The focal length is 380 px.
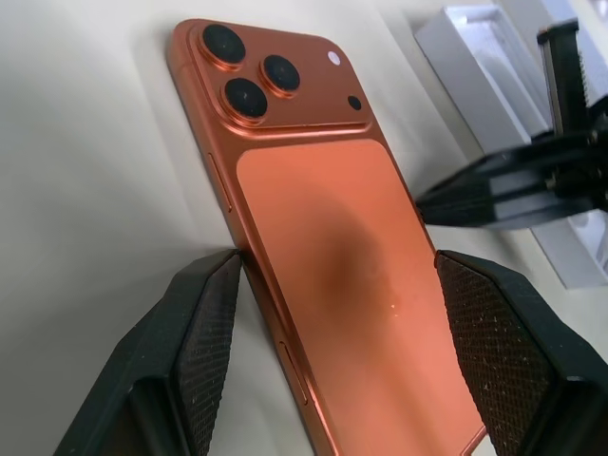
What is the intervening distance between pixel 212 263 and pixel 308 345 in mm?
32

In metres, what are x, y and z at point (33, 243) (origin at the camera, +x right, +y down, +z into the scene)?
(-0.057, 0.003, 0.077)

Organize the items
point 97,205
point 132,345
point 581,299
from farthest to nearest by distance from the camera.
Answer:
1. point 581,299
2. point 97,205
3. point 132,345

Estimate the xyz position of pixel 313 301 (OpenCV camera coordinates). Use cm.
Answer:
(0.2, 1.9, 10.0)

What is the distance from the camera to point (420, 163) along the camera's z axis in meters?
0.170

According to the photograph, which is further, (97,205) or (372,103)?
(372,103)

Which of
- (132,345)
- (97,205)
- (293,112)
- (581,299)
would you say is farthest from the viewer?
(581,299)

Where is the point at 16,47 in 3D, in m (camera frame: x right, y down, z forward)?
(-0.068, -0.043, 0.088)

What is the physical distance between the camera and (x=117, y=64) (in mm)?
102

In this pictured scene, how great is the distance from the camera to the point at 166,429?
0.198ft

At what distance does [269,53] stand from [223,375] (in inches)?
3.82

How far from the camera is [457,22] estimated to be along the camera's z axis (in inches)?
8.72

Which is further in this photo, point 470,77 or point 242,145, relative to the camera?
point 470,77

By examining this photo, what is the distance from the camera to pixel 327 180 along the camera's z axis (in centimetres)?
11.8

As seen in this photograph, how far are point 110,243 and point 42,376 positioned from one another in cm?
2.9

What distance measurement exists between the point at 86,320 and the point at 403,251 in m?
0.095

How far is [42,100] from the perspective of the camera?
8.9cm

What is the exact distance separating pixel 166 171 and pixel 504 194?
0.402ft

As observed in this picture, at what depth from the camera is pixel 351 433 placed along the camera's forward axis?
95mm

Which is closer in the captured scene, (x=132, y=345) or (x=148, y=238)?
(x=132, y=345)

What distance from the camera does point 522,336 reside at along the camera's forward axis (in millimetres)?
64

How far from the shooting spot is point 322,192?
4.54 inches

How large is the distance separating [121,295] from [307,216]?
5.2 centimetres
